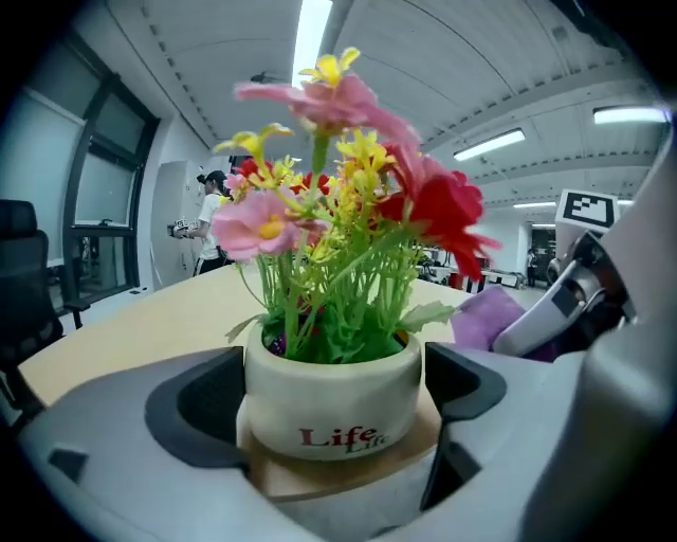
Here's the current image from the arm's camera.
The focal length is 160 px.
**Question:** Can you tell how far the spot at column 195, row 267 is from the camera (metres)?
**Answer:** 1.69

